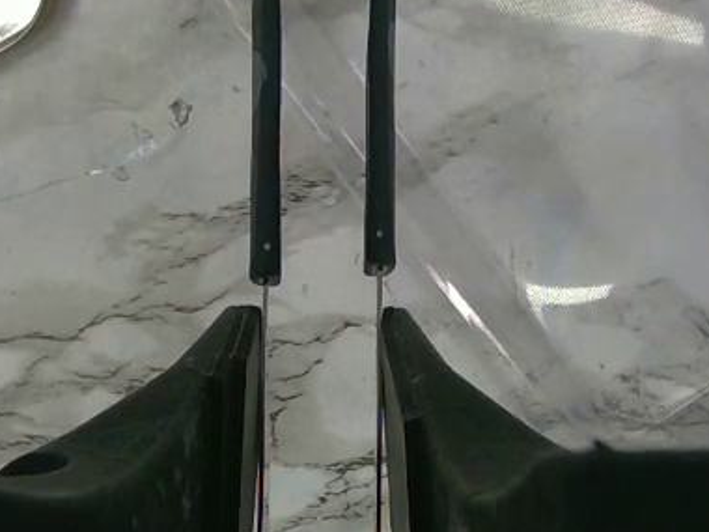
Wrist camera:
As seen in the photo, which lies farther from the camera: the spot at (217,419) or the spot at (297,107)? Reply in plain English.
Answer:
The spot at (297,107).
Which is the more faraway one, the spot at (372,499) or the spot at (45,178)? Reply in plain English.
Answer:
Farther: the spot at (372,499)
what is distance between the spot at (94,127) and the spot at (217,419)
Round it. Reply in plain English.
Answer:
approx 14 centimeters
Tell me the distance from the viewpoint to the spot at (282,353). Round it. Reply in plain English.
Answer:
Close to 23 centimeters.
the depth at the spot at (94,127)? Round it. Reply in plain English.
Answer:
21 centimeters from the camera.
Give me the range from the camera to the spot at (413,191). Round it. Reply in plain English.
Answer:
The depth is 22 centimeters.
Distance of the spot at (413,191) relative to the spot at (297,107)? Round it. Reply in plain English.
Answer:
They're about 4 centimeters apart.
